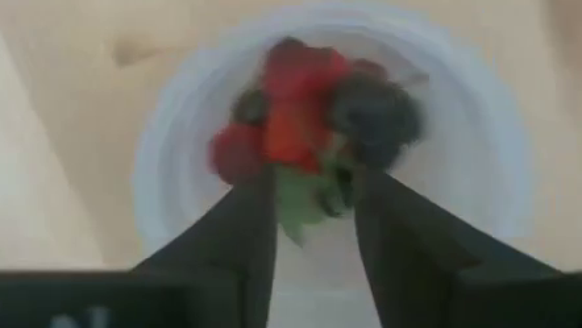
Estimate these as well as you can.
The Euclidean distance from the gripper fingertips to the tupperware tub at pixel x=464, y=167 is 0.114 m.
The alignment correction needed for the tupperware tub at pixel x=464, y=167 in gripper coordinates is 0.074 m to the right and 0.036 m down.
